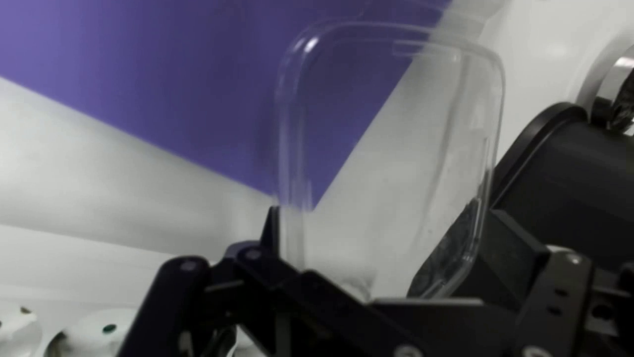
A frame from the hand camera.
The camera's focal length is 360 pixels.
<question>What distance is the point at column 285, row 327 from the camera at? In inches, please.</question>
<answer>3.8 in</answer>
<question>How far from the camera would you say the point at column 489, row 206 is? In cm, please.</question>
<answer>35.4 cm</answer>
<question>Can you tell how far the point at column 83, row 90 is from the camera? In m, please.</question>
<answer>0.143 m</answer>
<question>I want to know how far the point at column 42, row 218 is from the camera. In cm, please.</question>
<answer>15.5 cm</answer>
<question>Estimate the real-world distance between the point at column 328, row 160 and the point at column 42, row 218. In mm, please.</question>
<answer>146 mm</answer>
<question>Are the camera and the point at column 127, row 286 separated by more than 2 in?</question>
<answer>yes</answer>
